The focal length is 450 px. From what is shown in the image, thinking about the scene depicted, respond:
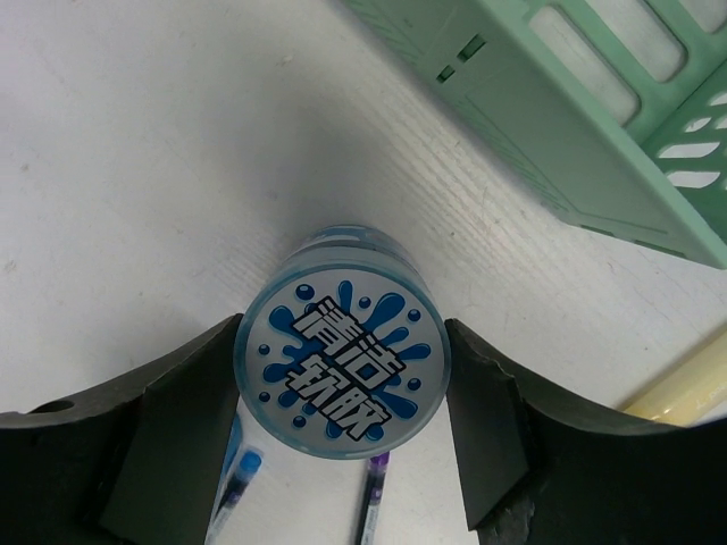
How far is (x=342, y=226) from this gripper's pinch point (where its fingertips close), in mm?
55

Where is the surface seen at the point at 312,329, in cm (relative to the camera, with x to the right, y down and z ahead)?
(-1.4, 1.4, 12.4)

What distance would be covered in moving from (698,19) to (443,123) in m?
0.104

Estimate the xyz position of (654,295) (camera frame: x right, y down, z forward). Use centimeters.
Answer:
(13.3, 0.8, 20.2)

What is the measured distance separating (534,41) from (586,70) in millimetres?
104

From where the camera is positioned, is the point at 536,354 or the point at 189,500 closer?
the point at 189,500

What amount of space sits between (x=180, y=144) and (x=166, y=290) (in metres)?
0.063

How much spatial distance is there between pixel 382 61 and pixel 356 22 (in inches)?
0.69

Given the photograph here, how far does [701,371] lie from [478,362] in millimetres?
164

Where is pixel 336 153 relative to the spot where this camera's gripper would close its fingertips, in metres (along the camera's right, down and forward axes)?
(-0.005, -0.068, 0.034)

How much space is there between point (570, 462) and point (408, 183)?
14.5 centimetres

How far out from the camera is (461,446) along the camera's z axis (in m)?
0.118

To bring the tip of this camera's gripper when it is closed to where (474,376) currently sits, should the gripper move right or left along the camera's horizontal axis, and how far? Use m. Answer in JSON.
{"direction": "right", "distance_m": 0.032}

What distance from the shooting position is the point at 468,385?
111 mm

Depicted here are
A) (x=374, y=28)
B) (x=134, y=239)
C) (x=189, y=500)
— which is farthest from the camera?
(x=134, y=239)

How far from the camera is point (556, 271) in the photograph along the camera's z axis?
0.650 feet

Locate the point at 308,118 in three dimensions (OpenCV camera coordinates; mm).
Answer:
(-23, -65, 180)

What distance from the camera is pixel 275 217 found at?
19.0cm

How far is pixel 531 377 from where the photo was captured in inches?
3.72

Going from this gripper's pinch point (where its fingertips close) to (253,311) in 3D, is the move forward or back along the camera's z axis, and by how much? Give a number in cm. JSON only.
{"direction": "back", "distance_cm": 2.6}

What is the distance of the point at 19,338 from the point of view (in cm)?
20.1

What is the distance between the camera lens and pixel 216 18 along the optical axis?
0.170 metres

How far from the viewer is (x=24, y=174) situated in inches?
7.22

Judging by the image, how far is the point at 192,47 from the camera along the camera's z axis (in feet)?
0.566

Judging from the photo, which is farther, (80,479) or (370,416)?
(370,416)

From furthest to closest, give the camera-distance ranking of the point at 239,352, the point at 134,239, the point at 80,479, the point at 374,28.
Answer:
the point at 134,239
the point at 374,28
the point at 239,352
the point at 80,479

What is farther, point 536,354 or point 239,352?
point 536,354
